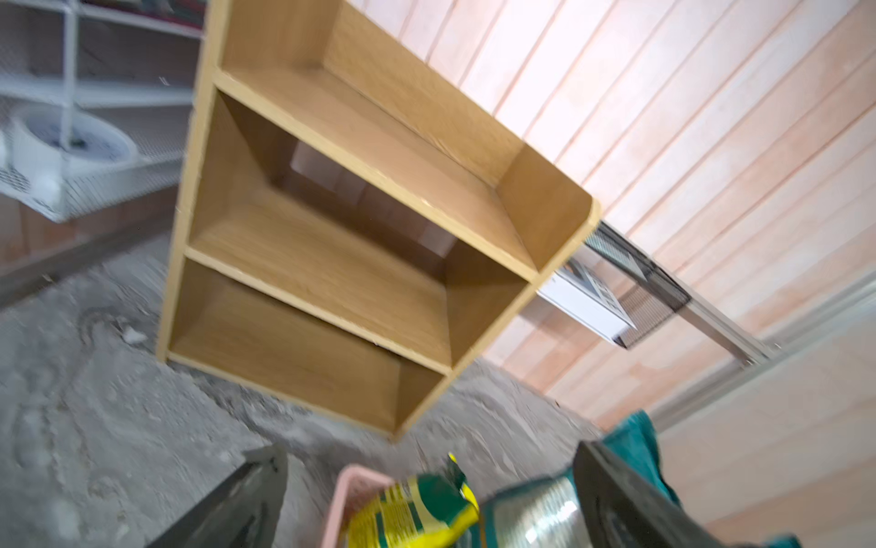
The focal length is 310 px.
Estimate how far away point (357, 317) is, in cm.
33.9
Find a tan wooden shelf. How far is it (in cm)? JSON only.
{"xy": [340, 265], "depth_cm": 38.9}
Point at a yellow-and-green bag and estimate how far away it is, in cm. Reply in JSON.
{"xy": [411, 515], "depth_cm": 27.6}
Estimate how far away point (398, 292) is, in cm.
41.6
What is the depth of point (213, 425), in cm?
35.0
